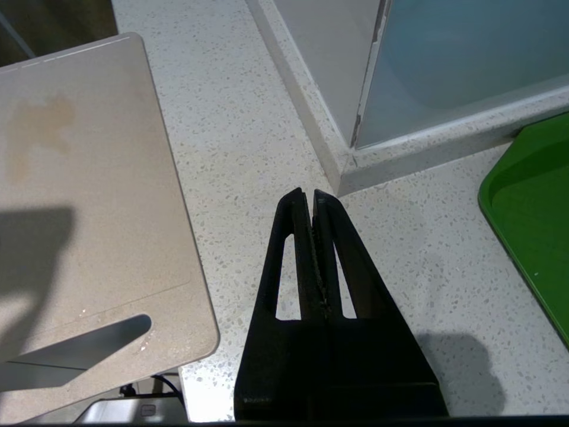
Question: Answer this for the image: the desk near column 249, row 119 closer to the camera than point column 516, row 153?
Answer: no

